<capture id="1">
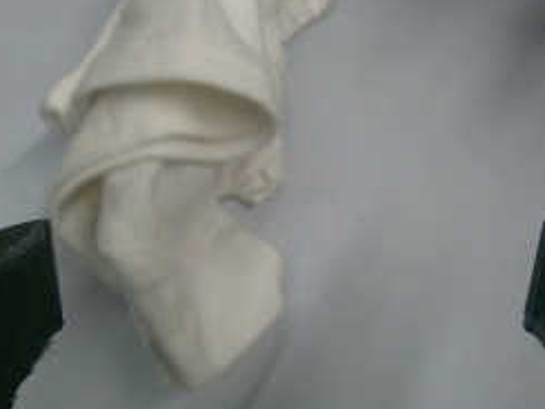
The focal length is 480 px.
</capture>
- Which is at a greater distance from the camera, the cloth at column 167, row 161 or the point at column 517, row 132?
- The point at column 517, row 132.
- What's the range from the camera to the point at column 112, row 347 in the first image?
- Approximately 15.2 cm.
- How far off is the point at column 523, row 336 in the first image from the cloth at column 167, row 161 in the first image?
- Approximately 13.7 cm.
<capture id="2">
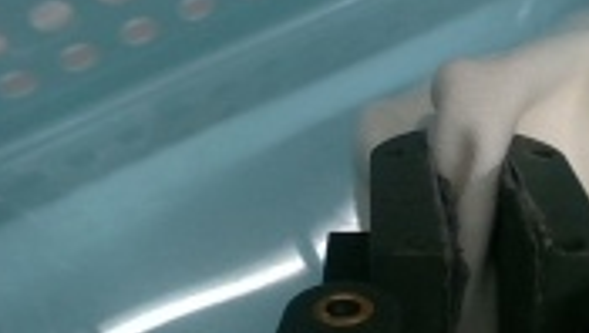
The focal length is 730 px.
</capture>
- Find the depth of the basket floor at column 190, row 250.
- Approximately 18.2 cm.
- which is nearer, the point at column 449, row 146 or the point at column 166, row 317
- The point at column 449, row 146.
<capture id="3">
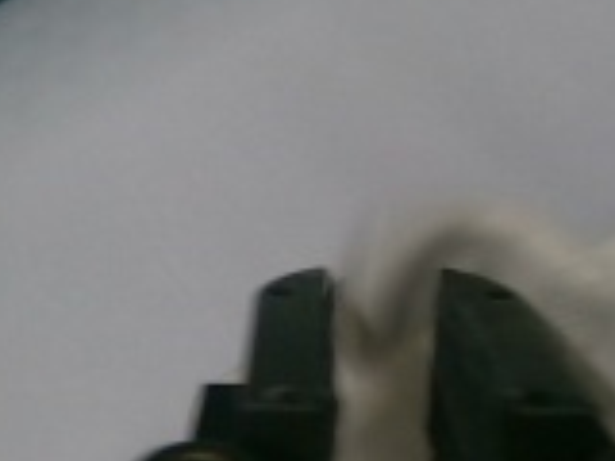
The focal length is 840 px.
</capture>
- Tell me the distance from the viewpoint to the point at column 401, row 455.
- Approximately 13.3 cm.
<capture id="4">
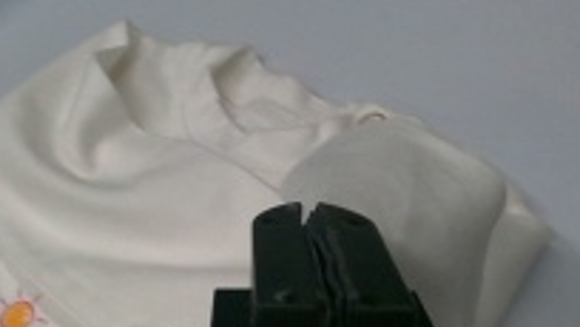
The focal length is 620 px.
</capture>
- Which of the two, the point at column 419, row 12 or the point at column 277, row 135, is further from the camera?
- The point at column 419, row 12.
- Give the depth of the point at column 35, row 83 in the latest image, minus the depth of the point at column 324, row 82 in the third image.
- 8.5 cm.
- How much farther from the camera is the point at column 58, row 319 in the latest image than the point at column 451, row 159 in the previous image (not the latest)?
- 4.1 cm.
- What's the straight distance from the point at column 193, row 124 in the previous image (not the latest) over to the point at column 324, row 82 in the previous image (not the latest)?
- Approximately 3.4 cm.
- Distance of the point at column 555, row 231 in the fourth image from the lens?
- Approximately 21.5 cm.
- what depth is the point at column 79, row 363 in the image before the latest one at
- Approximately 17.3 cm.
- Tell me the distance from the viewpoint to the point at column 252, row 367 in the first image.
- Approximately 15.5 cm.
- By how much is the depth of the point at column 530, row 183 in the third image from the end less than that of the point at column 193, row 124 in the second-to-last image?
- 11.9 cm.
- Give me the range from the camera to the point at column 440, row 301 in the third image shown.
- Approximately 10.4 cm.
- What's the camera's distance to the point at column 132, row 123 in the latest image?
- Approximately 27.9 cm.
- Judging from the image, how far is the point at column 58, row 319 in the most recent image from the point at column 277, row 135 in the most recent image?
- Approximately 11.3 cm.
